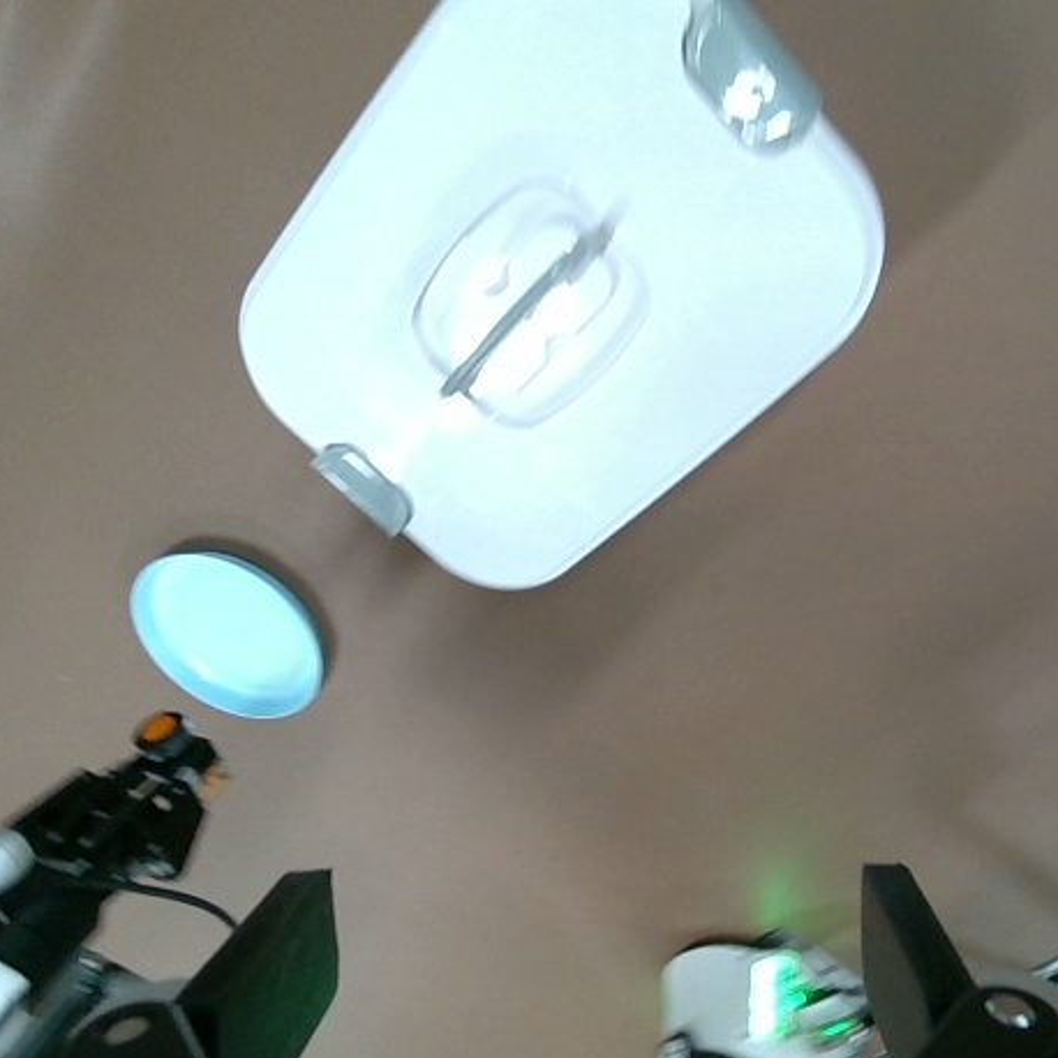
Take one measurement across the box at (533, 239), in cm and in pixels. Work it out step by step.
Actual size ≈ 24.0 cm
Edge pixels: (391, 71), (714, 452)
Apparent size = √((714 - 391)² + (452 - 71)²) = 499 px
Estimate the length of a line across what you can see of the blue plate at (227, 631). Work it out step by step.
Actual size ≈ 19.2 cm
Edge pixels: (143, 568), (315, 697)
Apparent size = √((315 - 143)² + (697 - 568)²) = 215 px
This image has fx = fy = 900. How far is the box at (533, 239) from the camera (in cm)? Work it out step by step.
Distance from the camera = focal length × actual size / apparent size = 900 × 24.0 / 499 = 43.3 cm
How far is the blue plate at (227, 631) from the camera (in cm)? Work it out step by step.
Distance from the camera = focal length × actual size / apparent size = 900 × 19.2 / 215 = 80.4 cm
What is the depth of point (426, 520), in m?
0.541
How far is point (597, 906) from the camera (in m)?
0.950
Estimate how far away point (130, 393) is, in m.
0.719
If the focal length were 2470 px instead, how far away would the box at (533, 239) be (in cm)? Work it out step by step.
Distance from the camera = focal length × actual size / apparent size = 2470 × 24.0 / 499 = 118.8 cm
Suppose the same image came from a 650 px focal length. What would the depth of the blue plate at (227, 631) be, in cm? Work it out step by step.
Distance from the camera = focal length × actual size / apparent size = 650 × 19.2 / 215 = 58.0 cm
